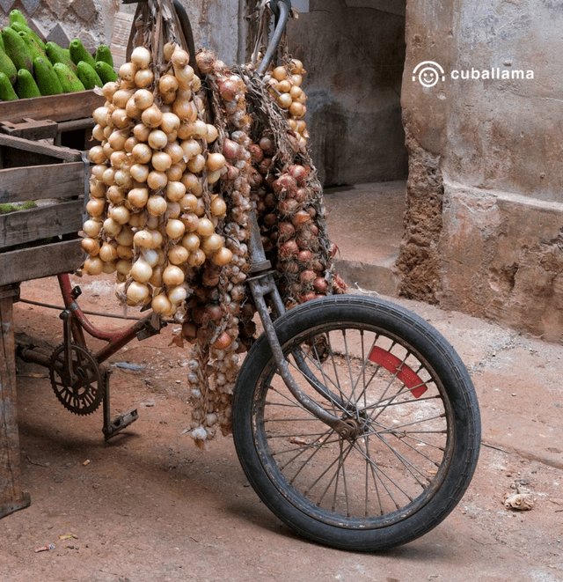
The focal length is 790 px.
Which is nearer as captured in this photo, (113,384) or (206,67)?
(206,67)

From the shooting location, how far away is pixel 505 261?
4.39 meters

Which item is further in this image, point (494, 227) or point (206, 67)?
point (494, 227)

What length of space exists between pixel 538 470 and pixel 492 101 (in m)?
2.05

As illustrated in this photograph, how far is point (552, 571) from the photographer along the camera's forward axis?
8.56ft

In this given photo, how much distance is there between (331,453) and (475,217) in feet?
5.80

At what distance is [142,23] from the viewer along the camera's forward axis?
2225 millimetres

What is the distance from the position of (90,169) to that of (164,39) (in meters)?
0.68

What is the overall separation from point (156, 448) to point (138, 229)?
1345mm

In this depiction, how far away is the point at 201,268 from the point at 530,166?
7.93ft

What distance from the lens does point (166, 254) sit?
2.26 m

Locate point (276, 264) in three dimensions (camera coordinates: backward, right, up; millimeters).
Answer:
(-2777, -17, 93)

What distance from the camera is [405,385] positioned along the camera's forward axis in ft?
8.67

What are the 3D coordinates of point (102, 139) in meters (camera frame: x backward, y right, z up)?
(-2.31, -0.53, 0.44)

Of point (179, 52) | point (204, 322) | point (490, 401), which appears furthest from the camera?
point (490, 401)

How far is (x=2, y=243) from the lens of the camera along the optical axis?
8.17ft

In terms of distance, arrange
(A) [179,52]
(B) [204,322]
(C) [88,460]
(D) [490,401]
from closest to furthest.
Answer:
1. (A) [179,52]
2. (B) [204,322]
3. (C) [88,460]
4. (D) [490,401]

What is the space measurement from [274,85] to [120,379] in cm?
193

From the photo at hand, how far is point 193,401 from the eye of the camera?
8.89 ft

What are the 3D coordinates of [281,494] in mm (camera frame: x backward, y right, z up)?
(-2643, -1, -682)

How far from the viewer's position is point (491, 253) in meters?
4.44

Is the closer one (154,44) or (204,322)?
(154,44)

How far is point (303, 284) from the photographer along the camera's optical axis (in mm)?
2744
